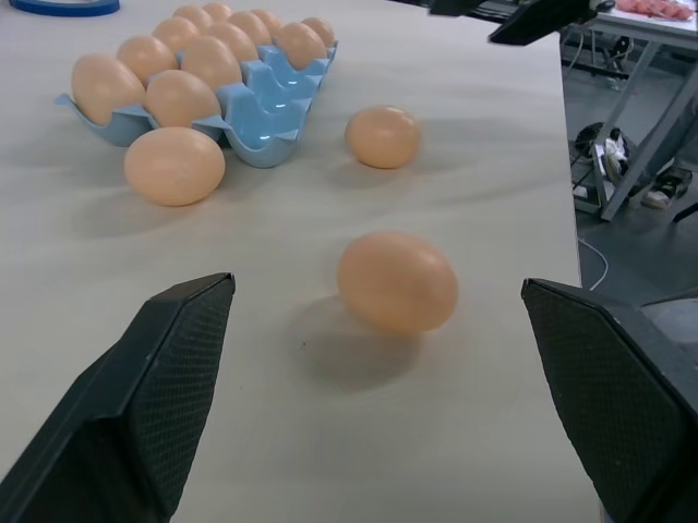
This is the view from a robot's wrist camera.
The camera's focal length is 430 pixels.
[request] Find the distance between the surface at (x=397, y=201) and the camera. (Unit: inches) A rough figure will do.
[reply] 10
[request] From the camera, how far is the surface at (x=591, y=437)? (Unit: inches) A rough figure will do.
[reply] 3
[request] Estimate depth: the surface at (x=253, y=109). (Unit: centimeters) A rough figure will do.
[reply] 27
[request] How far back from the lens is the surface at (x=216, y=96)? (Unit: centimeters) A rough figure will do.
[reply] 26
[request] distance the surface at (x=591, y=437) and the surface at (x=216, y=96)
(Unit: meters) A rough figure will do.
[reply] 0.26
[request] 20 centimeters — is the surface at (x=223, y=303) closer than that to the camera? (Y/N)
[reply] Y
